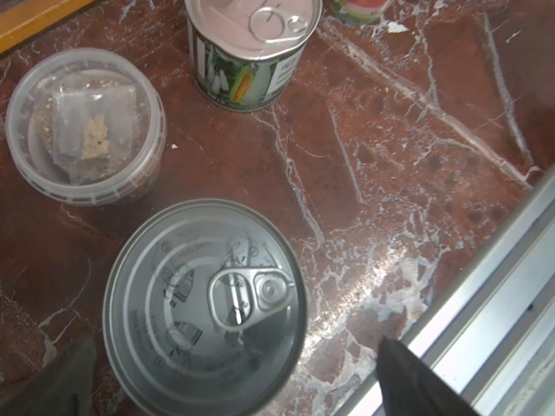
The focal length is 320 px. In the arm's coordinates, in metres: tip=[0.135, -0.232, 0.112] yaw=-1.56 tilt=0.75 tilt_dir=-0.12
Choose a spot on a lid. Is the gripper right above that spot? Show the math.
Lid: pixel (204, 307)
Spot straight below the gripper: (225, 340)
Error right in the image ~ -0.009 m
Error up in the image ~ 0.011 m
Image right, in the arm's axes = (cos(yaw), sin(yaw)) = (cos(-1.56), sin(-1.56)) = (0.011, -1.000)
Image up, in the arm's axes = (-sin(yaw), cos(yaw)) = (1.000, 0.011)
Move = error right * image right + error up * image up = -0.009 * (0.011, -1.000) + 0.011 * (1.000, 0.011) = (0.011, 0.009) m
Target = tip + move = (0.135, -0.232) + (0.011, 0.009) = (0.146, -0.223) m
Length of the move = sqrt(0.011**2 + 0.009**2) = 0.014 m
Lined up (within 0.02 m)? 0.014 < 0.02, so yes
